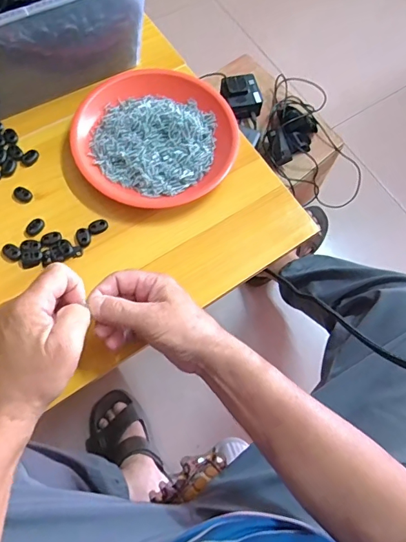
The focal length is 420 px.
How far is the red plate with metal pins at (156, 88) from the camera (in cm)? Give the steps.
Endpoints: (69, 138), (239, 138)
Real span ≈ 20.9 cm
Apparent span = 239 − 69 = 170 px
Depth = focal length × real span ÷ apparent span = 420 × 20.9 ÷ 170 = 51.6 cm
